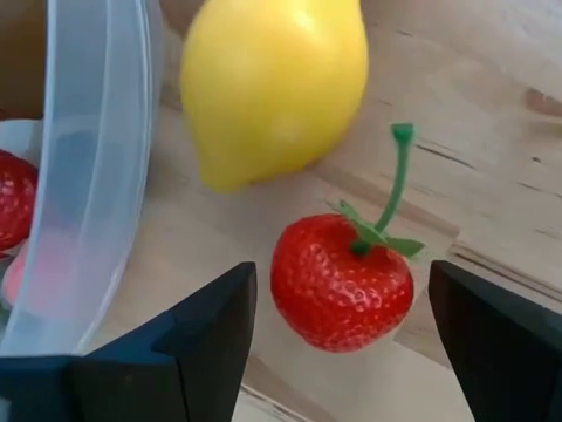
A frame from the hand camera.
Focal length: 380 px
[request] How far is the yellow lemon near column 269, row 81 from me, looking through this camera?
[reply] Approximately 81mm.
[request] Given pixel column 355, row 191 and the red strawberry near column 342, row 281, return the one farther from the camera.
[reply] Pixel column 355, row 191.
[request] Distance between the yellow lemon near column 269, row 81 and the red strawberry near column 342, row 281 please
[reply] Approximately 48mm.
[request] How far away from the viewer does pixel column 555, row 128 sit?
[reply] Approximately 101mm.
[request] How far away from the viewer does pixel column 424, row 117 sit?
[reply] Approximately 108mm.
